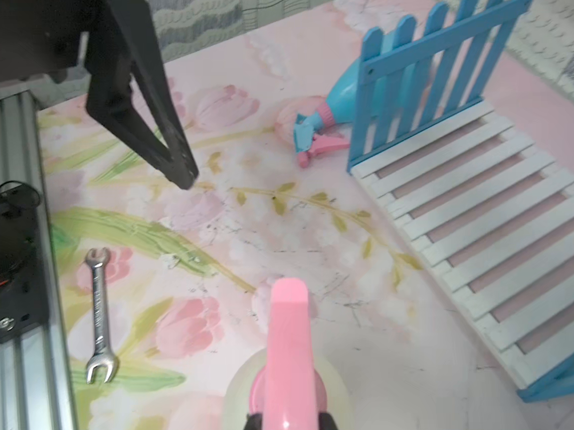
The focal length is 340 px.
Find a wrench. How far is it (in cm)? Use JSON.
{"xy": [98, 257], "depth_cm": 40.0}
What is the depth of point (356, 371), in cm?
32.5
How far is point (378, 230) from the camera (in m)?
0.40
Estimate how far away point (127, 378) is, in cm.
33.6
